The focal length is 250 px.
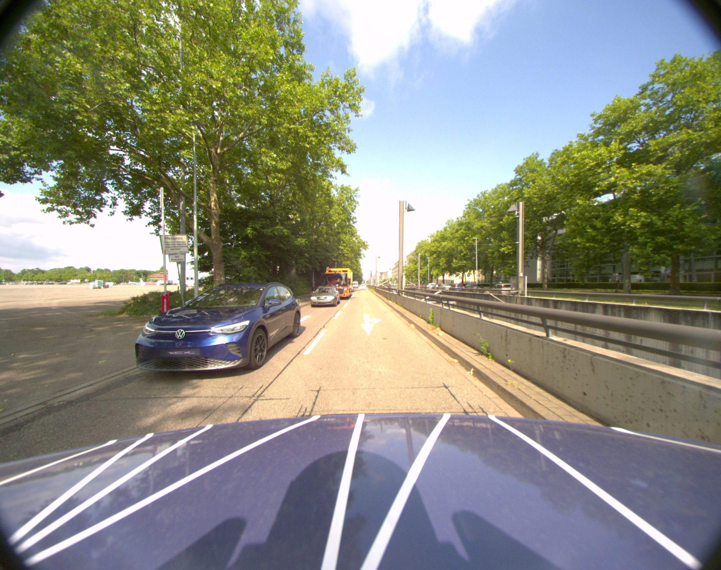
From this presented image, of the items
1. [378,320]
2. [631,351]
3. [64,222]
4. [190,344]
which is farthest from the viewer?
[64,222]

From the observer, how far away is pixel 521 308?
52.7ft

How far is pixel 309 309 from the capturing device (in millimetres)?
17033

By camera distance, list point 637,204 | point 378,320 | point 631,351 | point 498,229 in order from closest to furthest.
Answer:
1. point 631,351
2. point 378,320
3. point 637,204
4. point 498,229

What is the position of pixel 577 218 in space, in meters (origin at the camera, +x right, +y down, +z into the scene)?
(19.16, -6.15, 22.45)

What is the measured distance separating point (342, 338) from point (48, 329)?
9.37m

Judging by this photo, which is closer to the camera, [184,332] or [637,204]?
[184,332]

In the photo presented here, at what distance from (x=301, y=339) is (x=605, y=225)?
24.3m

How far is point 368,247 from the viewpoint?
5598 centimetres

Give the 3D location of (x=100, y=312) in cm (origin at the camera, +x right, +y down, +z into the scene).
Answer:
(-1282, 119, 1242)

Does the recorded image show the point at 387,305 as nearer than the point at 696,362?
No

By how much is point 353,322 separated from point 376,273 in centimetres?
3535

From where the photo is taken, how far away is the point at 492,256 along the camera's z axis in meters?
38.9

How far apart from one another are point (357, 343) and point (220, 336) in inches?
154

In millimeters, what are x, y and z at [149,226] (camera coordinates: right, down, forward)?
(-13681, -3913, 16278)

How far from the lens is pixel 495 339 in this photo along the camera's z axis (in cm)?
429

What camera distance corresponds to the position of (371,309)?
1607 cm

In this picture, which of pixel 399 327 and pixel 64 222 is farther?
pixel 64 222

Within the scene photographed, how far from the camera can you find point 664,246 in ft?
54.9

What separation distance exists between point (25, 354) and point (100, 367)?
221 centimetres

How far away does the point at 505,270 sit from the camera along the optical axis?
1387 inches

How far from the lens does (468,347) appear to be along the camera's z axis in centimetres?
538

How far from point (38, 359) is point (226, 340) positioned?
16.2 feet
